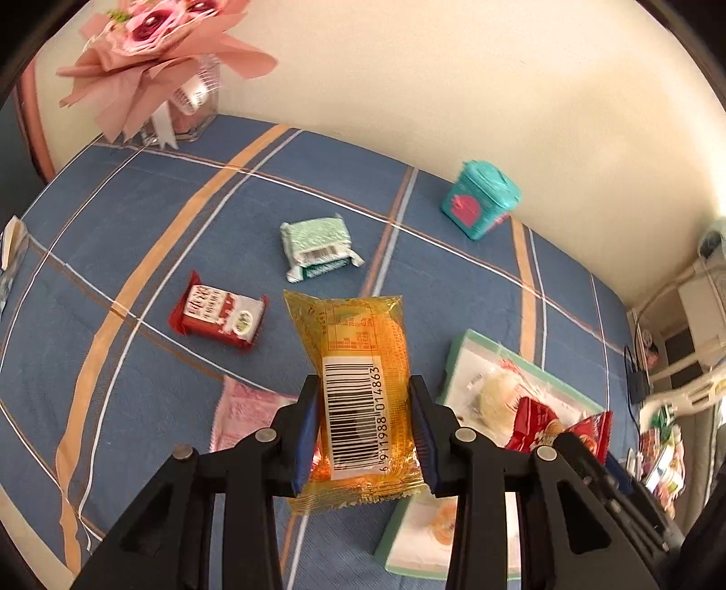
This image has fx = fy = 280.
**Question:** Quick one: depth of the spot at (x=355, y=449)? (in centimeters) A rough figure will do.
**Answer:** 9 cm

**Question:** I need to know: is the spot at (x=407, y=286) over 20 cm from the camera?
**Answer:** yes

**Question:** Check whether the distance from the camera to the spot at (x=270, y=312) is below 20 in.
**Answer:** yes

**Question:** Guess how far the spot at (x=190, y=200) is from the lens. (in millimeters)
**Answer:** 268 mm

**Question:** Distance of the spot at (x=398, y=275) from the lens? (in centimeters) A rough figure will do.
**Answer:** 29 cm

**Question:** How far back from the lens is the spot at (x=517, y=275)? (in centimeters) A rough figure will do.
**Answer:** 35 cm

